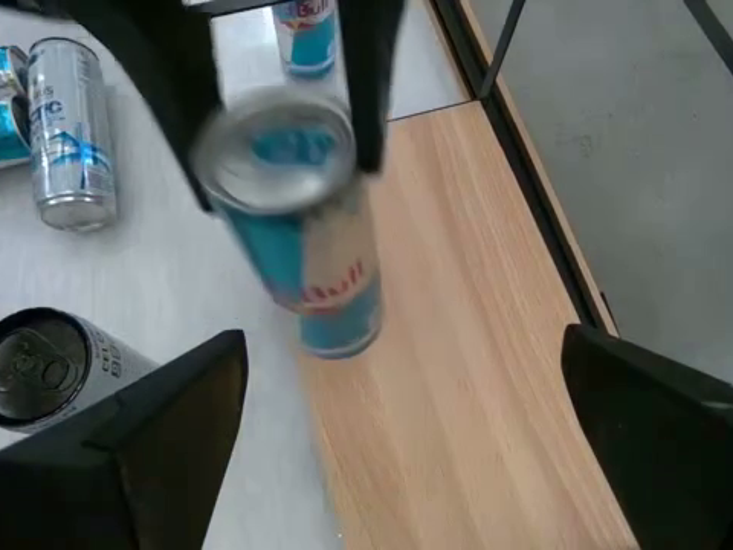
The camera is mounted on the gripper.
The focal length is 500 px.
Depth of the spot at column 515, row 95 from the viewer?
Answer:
148.8 cm
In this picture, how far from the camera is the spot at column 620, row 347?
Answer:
9.4 cm
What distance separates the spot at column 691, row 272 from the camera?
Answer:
131.4 cm
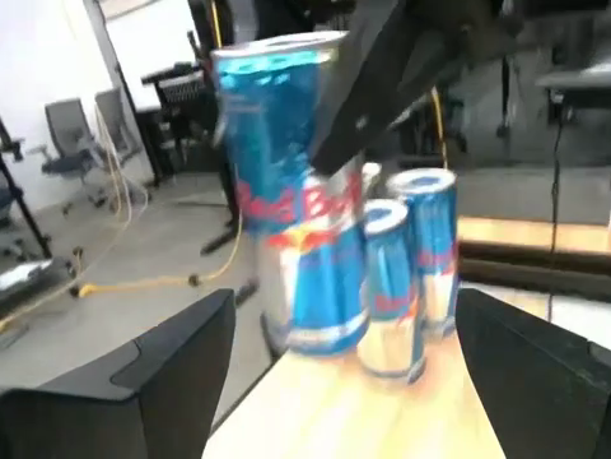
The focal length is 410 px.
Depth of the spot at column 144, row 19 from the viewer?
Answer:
354.3 cm
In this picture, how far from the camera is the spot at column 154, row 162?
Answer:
423.4 cm
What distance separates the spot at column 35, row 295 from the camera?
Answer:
269.0 cm
